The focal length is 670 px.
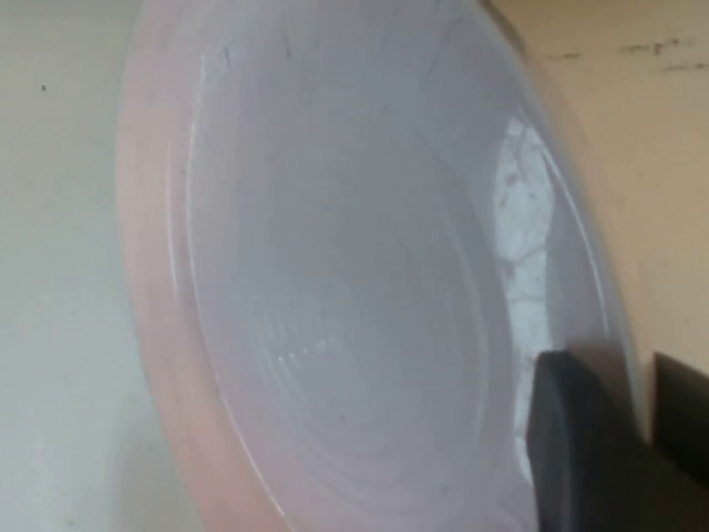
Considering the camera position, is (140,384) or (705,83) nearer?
(705,83)

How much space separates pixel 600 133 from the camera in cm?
19.3

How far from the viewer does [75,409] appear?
1.130 feet

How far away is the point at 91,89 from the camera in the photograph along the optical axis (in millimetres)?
320

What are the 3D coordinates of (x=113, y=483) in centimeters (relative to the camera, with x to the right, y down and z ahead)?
(-11.4, 10.0, 33.2)

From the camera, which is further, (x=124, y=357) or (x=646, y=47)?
(x=124, y=357)

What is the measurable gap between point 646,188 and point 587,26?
0.05 meters

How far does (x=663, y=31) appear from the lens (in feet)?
0.60

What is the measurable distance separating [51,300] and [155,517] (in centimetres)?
12.3

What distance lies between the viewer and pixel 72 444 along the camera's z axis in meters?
0.35

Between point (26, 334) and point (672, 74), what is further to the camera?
point (26, 334)

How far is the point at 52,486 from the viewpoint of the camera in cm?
36.2

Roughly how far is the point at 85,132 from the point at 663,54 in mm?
254

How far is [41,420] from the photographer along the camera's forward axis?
0.36m

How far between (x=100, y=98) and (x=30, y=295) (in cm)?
11.5

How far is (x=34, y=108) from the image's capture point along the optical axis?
13.60 inches

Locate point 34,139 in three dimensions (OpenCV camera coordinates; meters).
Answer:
(-0.159, -0.073, 0.347)

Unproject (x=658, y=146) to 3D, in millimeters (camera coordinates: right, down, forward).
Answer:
(87, -37, 186)

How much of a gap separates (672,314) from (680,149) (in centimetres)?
4.5

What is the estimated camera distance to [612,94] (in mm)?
192

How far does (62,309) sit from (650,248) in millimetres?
280
